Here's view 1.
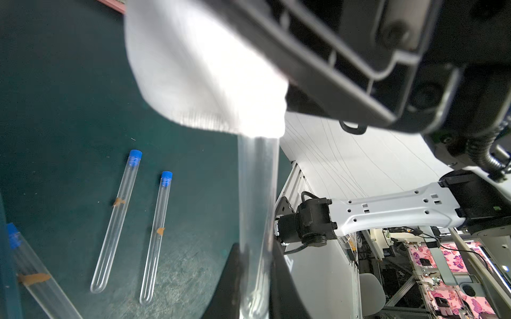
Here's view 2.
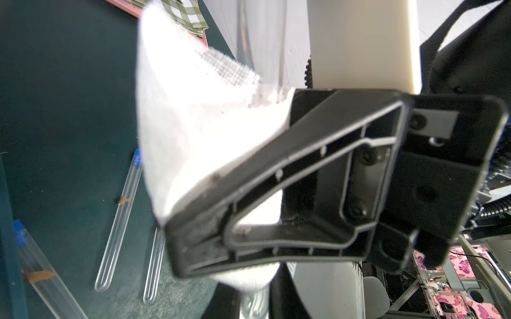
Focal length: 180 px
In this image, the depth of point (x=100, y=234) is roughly 20.3 centimeters.
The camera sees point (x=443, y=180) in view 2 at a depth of 6.3 centimeters.
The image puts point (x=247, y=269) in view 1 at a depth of 7.4 centimeters.
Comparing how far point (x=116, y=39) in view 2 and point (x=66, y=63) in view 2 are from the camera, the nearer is point (x=66, y=63) in view 2.
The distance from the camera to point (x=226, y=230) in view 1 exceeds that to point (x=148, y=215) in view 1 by 9.1 centimeters.
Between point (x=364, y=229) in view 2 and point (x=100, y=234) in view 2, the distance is 26.1 centimeters.
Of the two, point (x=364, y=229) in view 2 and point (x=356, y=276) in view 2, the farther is point (x=356, y=276) in view 2.
